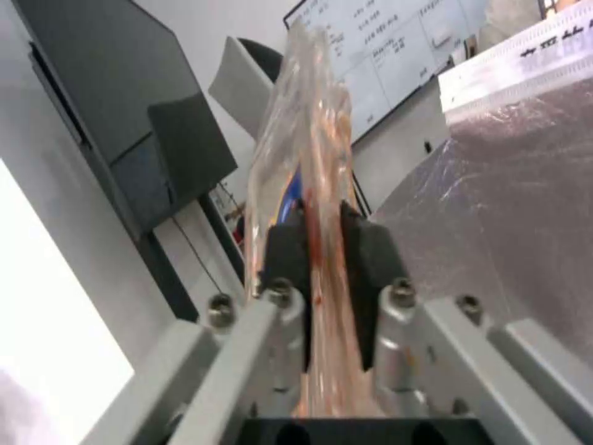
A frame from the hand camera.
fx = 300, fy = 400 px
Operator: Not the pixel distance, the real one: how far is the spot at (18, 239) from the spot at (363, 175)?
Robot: 2718 millimeters
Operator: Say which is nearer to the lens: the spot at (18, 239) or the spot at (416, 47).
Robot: the spot at (18, 239)
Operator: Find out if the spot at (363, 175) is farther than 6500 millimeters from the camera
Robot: no
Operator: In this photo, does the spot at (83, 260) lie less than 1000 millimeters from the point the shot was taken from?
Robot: yes
